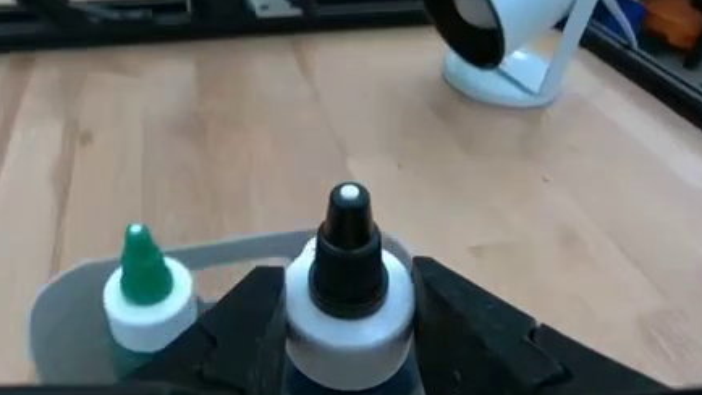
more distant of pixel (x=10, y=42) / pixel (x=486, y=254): Pixel (x=10, y=42)
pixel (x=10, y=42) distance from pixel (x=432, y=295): 50.4 cm
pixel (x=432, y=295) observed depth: 9.1 cm
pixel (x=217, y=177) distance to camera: 34.9 cm
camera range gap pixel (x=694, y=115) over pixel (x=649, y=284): 14.1 cm
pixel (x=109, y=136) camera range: 37.1 cm
